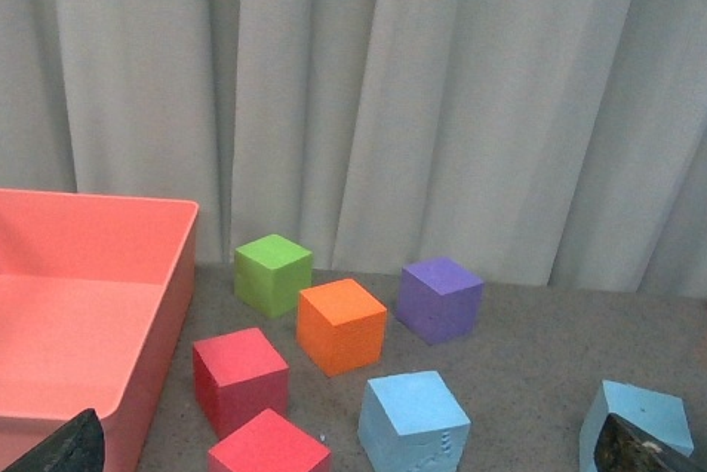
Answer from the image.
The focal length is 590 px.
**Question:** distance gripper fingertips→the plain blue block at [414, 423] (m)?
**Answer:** 0.335 metres

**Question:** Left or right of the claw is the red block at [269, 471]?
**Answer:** left

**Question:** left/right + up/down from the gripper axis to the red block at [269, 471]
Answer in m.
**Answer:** left: 0.023 metres, down: 0.204 metres

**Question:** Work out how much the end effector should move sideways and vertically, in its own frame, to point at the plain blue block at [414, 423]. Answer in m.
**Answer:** right: 0.079 metres, down: 0.206 metres

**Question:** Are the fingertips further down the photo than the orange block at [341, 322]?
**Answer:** yes

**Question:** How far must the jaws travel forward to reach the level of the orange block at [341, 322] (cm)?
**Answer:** 37.8 centimetres

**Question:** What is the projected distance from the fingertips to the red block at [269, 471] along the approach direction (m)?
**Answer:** 0.203 metres

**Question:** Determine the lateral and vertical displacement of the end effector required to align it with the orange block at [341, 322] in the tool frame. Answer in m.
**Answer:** right: 0.037 metres, down: 0.194 metres

